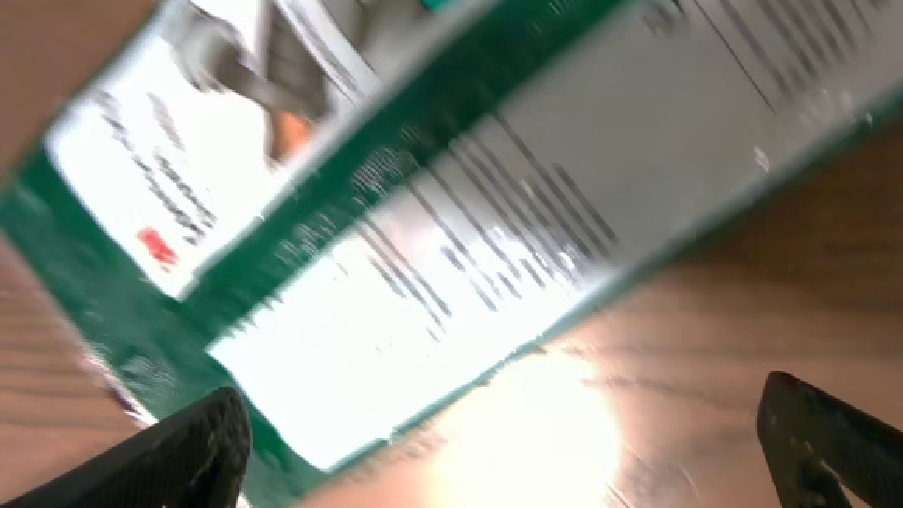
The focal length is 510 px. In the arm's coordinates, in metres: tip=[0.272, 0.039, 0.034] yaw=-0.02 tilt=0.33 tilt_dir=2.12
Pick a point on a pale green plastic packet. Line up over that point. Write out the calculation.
Pale green plastic packet: at (482, 215)
Going straight down, the gripper lands at: (519, 353)
Gap right in the image ≈ -0.009 m
Gap up in the image ≈ 0.037 m
Image right, in the arm's axes = (cos(yaw), sin(yaw)) = (cos(-0.02), sin(-0.02)) = (1.000, -0.020)
Image up, in the arm's axes = (-sin(yaw), cos(yaw)) = (0.020, 1.000)
Move = gap right × image right + gap up × image up = -0.009 × (1.000, -0.020) + 0.037 × (0.020, 1.000) = (-0.008, 0.037) m
Goal = tip + move = (0.272, 0.039) + (-0.008, 0.037) = (0.264, 0.076) m
Length of the move = √((-0.008)² + 0.037²) = 0.038 m
Lined up before the move (within 0.02 m)? 0.038 ≥ 0.02, so no
